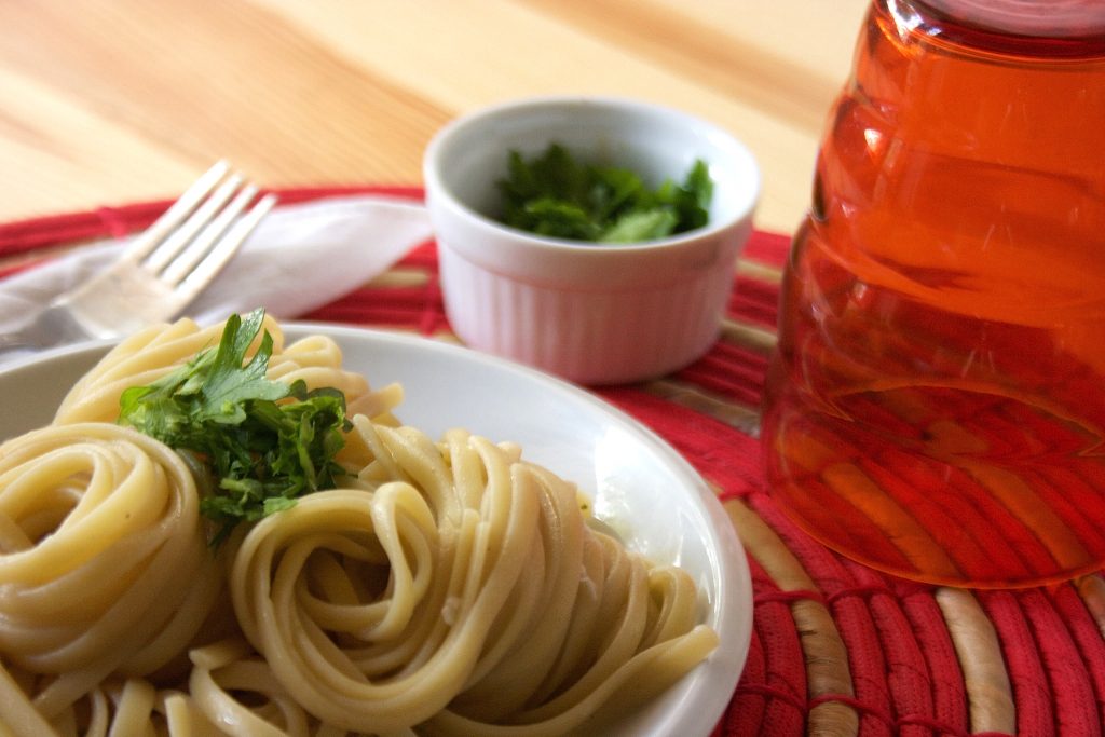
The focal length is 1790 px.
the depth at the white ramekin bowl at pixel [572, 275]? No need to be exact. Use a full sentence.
Relative to the camera, the white ramekin bowl at pixel [572, 275] sits at a depth of 18in.
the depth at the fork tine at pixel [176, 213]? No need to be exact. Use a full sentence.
Relative to the camera, the fork tine at pixel [176, 213] sits at a depth of 20in.
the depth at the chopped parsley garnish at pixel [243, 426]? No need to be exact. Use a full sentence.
Relative to the camera, the chopped parsley garnish at pixel [243, 426] sits at a depth of 14in.
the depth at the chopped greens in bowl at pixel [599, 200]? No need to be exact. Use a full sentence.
Relative to the camera, the chopped greens in bowl at pixel [599, 200] sits at a depth of 20in.
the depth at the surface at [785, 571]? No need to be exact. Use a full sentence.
Relative to the camera, the surface at [785, 571] sits at a depth of 17in.
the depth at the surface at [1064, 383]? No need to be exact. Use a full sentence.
Relative to the camera, the surface at [1064, 383] sits at a depth of 16in.
